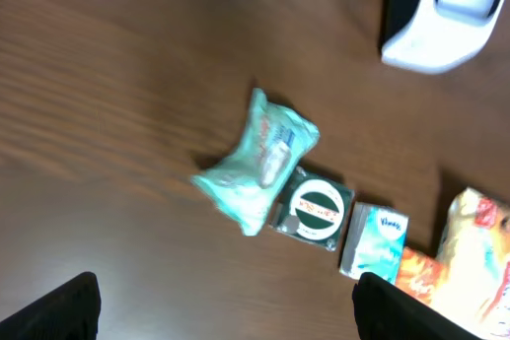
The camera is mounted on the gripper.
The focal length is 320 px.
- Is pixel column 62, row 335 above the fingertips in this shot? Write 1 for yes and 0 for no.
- 0
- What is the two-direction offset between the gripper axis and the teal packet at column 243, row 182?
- right by 1.6 cm, down by 5.0 cm
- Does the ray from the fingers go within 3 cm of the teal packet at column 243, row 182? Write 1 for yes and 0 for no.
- 0
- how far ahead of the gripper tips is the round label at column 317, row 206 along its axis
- about 18.7 cm
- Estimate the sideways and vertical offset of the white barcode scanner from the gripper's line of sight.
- right by 19.6 cm, up by 6.7 cm
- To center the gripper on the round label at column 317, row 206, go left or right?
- right
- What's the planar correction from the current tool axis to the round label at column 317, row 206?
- right by 8.7 cm, down by 8.3 cm
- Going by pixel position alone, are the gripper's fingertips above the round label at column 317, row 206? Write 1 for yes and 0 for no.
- 0
